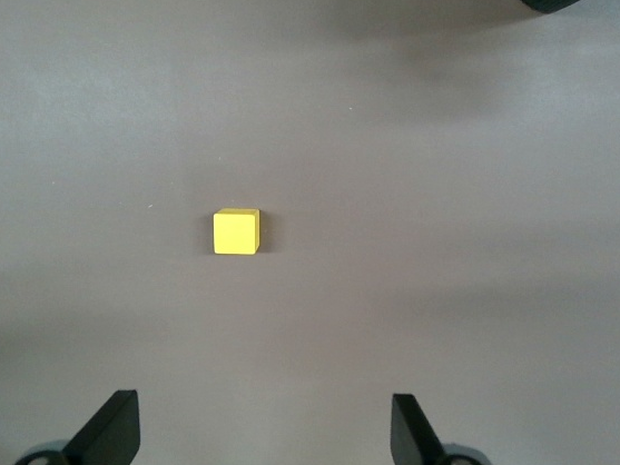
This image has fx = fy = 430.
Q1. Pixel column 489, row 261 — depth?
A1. 0.567 m

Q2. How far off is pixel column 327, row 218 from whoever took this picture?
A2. 0.558 m

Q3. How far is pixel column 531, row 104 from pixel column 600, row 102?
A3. 0.081 m

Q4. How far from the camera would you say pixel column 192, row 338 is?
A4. 0.595 m

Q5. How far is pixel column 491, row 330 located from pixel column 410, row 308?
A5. 0.116 m

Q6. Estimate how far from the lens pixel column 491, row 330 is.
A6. 0.586 m

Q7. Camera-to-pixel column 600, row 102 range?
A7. 0.527 m

